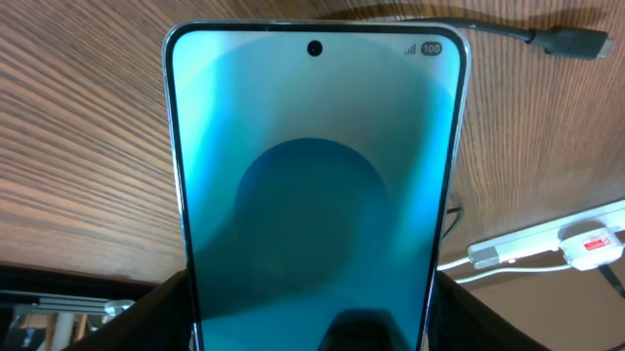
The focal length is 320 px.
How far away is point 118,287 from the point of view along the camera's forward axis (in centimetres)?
32.0

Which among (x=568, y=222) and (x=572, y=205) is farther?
(x=568, y=222)

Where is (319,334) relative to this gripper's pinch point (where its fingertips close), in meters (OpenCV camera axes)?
(0.003, 0.015, 0.001)

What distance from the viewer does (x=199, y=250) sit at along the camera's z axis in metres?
0.084

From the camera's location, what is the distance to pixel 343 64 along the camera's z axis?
0.065 meters

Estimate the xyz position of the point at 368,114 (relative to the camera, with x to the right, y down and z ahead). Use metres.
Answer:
(0.012, -0.014, 0.069)

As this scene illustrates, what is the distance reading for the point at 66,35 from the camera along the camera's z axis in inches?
4.34

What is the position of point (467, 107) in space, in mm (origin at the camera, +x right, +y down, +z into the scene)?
(87, -39, 178)

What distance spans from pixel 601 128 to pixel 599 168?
3.16 inches

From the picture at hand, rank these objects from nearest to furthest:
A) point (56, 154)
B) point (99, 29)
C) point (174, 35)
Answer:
point (174, 35)
point (99, 29)
point (56, 154)

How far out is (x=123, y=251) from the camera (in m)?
0.262

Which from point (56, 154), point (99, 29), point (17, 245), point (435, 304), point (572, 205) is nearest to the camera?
point (435, 304)

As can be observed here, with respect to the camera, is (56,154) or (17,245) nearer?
(56,154)

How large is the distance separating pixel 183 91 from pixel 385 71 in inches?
1.71

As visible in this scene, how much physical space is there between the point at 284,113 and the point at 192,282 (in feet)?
0.180

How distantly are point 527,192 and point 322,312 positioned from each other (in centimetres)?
28.8

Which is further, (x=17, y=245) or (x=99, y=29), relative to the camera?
(x=17, y=245)

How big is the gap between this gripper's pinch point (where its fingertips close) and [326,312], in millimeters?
8

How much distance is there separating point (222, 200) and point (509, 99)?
0.574 feet

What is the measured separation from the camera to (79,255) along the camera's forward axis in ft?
0.844

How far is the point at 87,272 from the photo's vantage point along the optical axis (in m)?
0.289

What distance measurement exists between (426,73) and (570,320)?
83.6 cm

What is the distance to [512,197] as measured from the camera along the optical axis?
0.988 ft

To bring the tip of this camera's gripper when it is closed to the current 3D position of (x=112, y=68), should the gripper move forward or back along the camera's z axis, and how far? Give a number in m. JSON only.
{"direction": "forward", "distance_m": 0.028}

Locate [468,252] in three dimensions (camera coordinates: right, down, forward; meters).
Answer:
(0.211, 0.103, 0.428)

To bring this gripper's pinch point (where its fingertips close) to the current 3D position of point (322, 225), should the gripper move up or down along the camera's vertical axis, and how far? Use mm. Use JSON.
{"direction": "up", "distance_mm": 21}

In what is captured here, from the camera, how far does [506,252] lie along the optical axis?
15.65 inches
